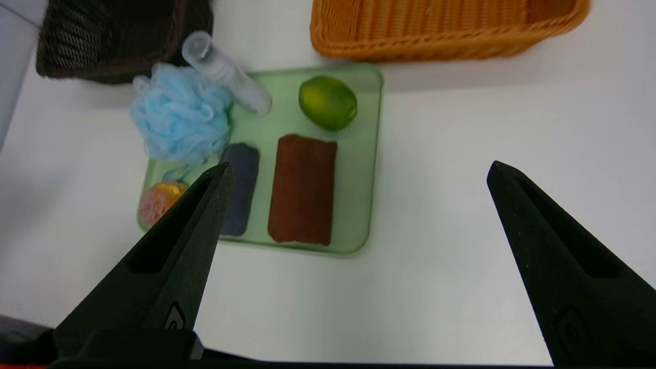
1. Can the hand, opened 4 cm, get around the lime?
no
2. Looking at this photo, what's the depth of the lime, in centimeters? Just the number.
40.7
